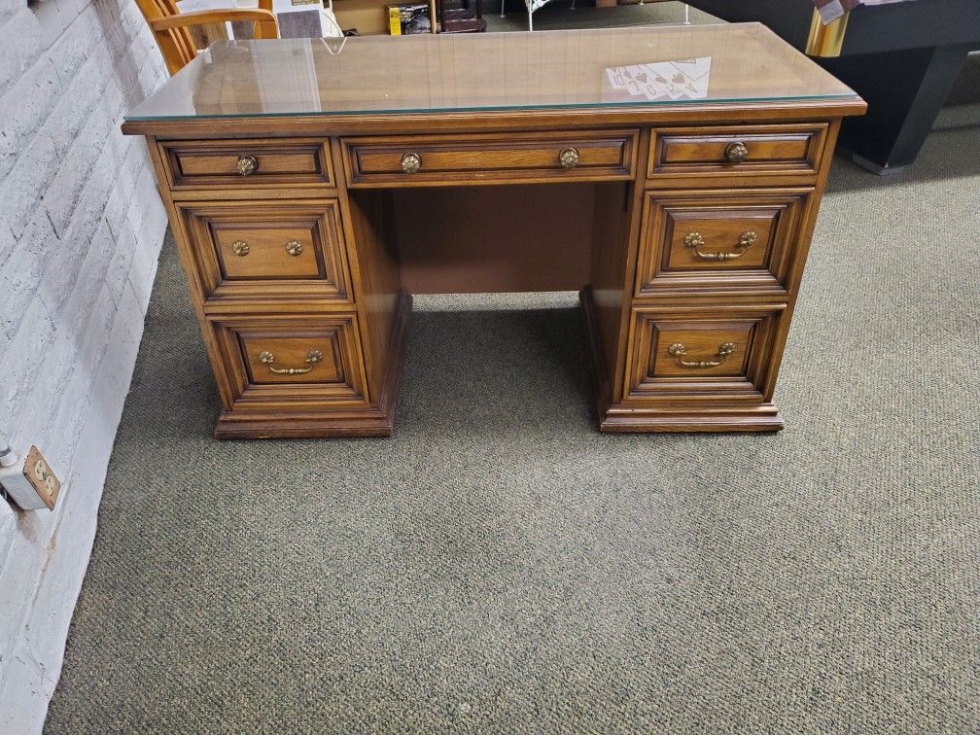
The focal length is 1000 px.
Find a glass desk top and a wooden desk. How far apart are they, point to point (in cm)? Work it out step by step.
Glass desk top: pixel (489, 73), depth ≈ 176.6 cm
Wooden desk: pixel (516, 141), depth ≈ 165.9 cm
Gap in the image plane ≈ 15.2 cm
Depth gap = 176.6 − 165.9 = 10.7 cm
Distance = √(gap in the image plane² + depth gap²) = √(15.2² + 10.7²) = 18.6 cm
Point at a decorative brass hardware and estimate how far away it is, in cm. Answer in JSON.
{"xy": [731, 256], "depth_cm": 178.4}
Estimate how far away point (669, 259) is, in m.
1.792
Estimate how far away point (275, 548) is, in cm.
175.3
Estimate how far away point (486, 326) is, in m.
2.331
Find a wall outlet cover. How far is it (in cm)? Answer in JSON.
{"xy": [41, 477], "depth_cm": 157.9}
